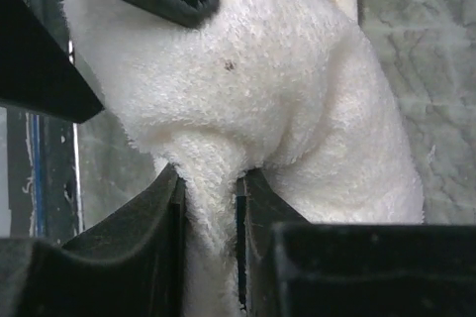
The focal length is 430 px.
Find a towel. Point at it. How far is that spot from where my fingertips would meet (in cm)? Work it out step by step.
Where the fingertips would meet: pixel (218, 167), depth ≈ 14.9 cm
Towel: pixel (249, 92), depth ≈ 10.9 cm
Ahead = object depth − fingertip depth = 10.9 − 14.9 = -4.0 cm
Right of the fingertips ≈ 0.9 cm
Down from the fingertips ≈ -2.4 cm
Straight-line distance = √(ahead² + right² + down²) = √((-4.0)² + 0.9² + (-2.4)²) = 4.8 cm
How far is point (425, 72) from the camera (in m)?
0.163
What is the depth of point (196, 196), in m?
0.110
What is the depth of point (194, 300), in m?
0.106
